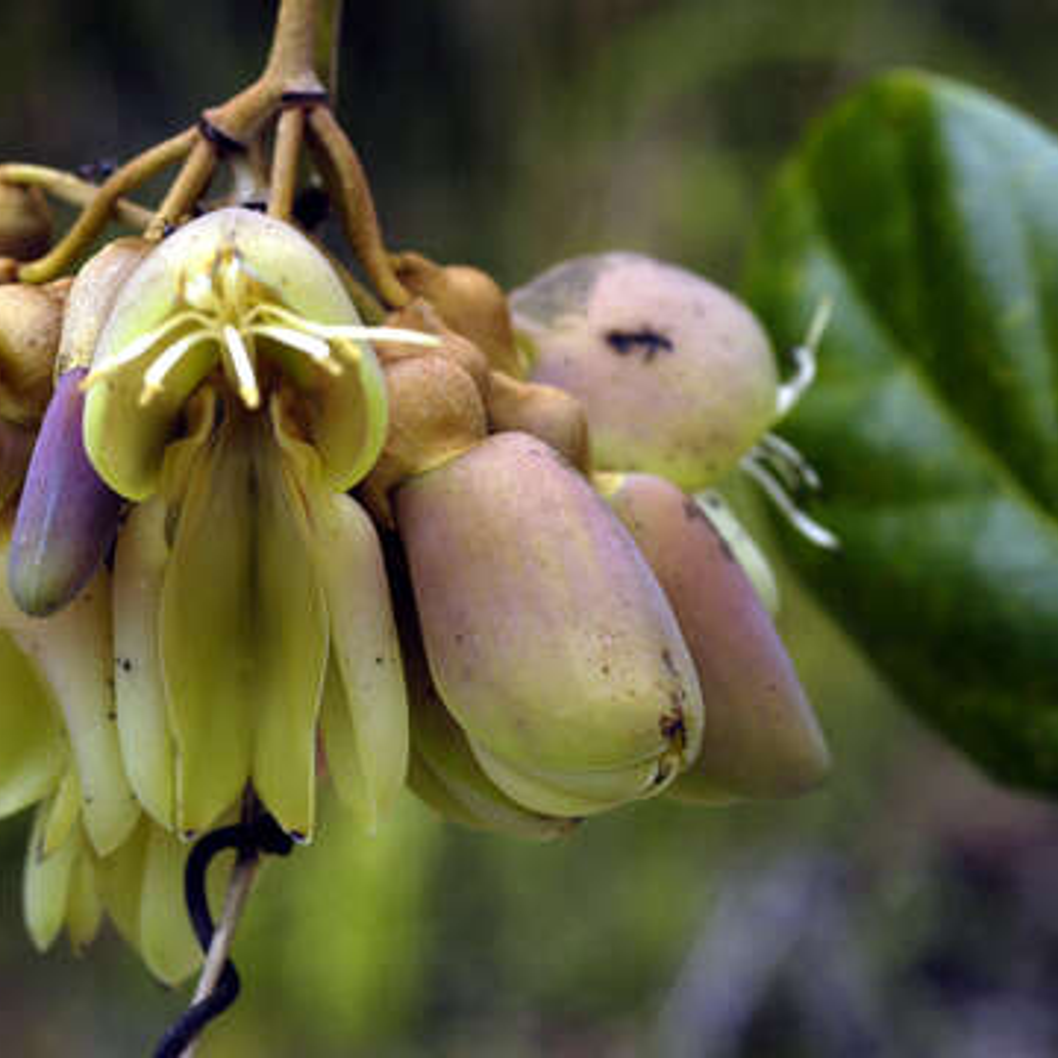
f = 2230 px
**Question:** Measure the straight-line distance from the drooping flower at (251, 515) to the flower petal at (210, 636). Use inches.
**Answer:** Just about 0.5 in.

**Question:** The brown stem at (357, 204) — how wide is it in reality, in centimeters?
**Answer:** About 0.3 cm.

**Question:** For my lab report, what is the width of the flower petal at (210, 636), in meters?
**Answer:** I'd put it at 0.009 m.

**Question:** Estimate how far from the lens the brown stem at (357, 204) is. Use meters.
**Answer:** Roughly 0.224 m.

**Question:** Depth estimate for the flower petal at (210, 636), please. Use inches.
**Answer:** Depth: 8.2 in.

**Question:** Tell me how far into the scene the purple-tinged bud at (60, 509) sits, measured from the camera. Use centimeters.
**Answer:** 19.0 cm or so.

